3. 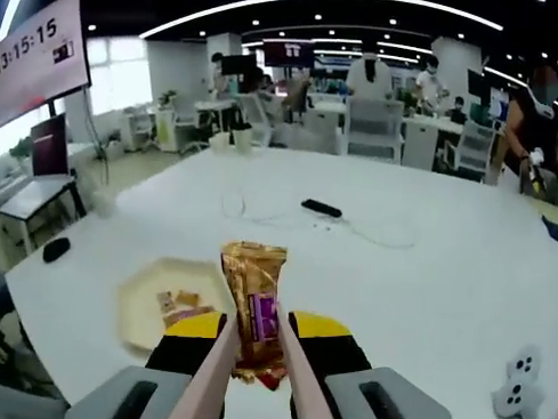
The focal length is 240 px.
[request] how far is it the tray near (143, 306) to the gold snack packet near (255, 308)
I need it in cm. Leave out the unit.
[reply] 34.2
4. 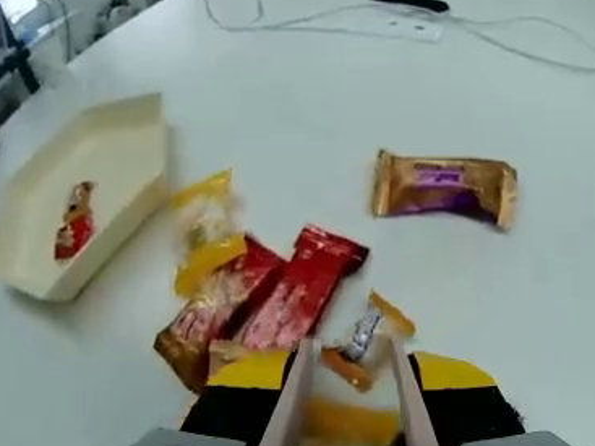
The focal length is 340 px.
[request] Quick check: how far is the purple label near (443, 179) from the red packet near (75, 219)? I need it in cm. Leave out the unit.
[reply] 25.0
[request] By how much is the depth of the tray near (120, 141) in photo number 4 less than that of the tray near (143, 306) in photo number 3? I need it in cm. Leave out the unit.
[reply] 6.7
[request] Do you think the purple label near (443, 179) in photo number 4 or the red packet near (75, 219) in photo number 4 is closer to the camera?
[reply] purple label
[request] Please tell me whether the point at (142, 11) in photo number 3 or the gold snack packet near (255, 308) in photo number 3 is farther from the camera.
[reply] point at (142, 11) in photo number 3
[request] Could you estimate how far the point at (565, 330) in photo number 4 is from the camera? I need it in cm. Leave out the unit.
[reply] 12.3
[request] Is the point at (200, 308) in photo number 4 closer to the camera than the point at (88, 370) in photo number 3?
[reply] Yes.
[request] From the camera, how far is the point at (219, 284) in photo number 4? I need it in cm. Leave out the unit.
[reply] 16.6
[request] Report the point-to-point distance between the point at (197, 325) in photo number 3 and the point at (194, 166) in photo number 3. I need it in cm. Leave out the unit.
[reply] 97.2
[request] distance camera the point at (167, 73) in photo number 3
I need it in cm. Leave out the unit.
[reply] 467.5
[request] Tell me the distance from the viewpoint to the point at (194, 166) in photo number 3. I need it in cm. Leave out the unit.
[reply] 97.2
